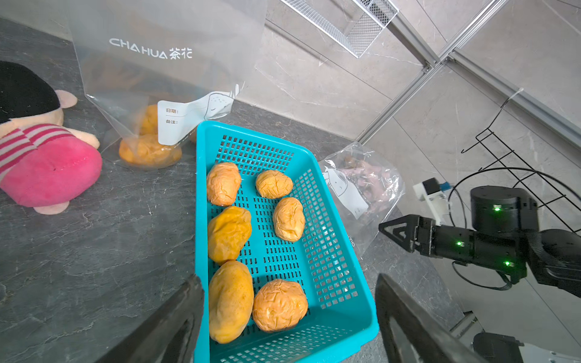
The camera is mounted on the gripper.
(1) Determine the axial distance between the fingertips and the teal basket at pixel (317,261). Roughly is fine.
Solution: approx. 216 millimeters
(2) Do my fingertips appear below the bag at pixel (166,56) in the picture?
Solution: yes
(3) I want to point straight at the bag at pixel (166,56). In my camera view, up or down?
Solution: up
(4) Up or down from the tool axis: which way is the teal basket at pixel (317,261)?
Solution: down
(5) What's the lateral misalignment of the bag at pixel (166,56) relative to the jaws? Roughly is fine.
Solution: left by 138 millimeters
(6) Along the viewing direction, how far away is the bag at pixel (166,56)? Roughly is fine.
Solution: approx. 226 millimeters
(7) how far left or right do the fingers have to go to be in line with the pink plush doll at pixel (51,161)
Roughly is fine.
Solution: left by 288 millimeters
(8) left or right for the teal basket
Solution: right
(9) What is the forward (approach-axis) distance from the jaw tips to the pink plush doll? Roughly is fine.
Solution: approx. 162 millimeters
